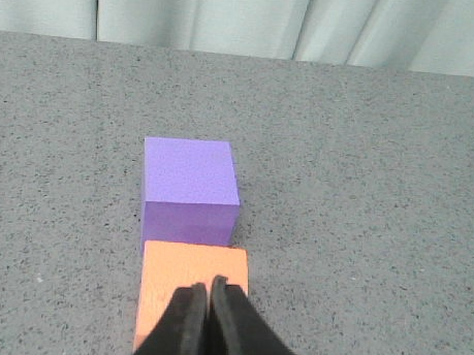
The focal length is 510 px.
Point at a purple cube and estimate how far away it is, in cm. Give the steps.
Pixel: (191, 204)
Edges: (143, 191), (236, 191)
Apparent span = 236 - 143 = 93 px
Real span: about 6.1 cm
Depth = focal length * real span / apparent span = 510 * 6.1 / 93 = 33.5 cm
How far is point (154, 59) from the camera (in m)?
0.520
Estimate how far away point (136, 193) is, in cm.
39.5
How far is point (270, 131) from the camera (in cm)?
47.1
